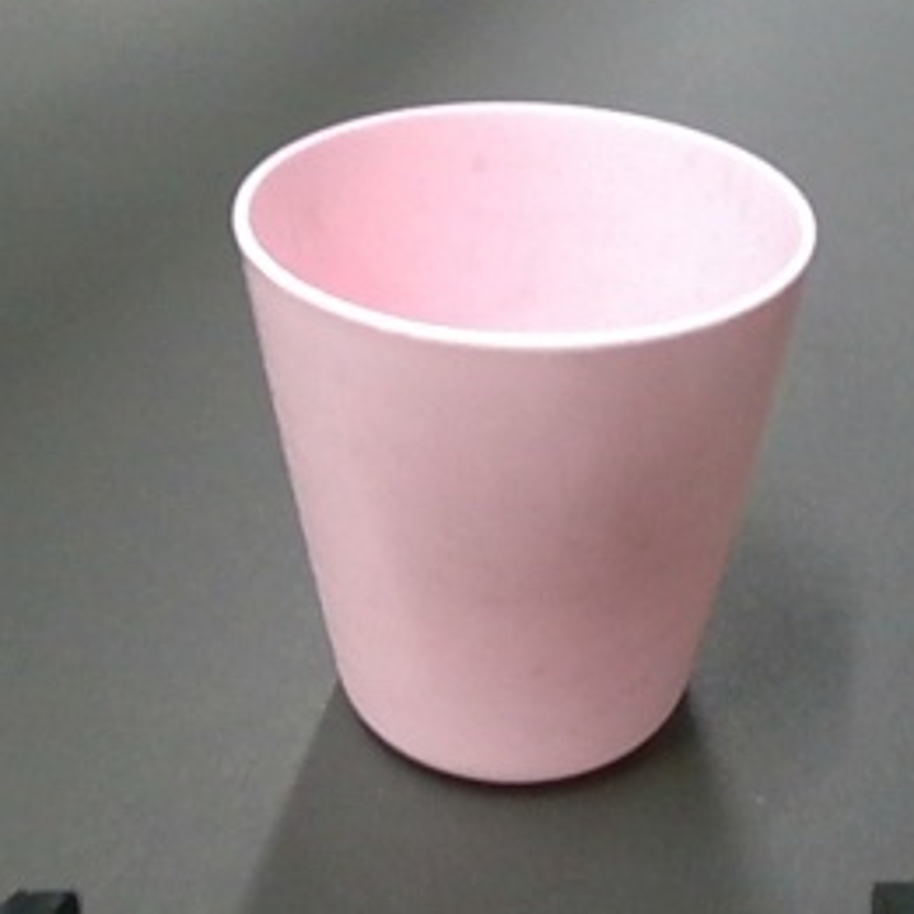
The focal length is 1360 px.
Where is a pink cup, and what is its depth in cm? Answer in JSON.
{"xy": [527, 302], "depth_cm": 21.4}
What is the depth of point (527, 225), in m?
0.209
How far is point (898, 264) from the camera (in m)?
0.360
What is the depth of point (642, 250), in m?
0.207
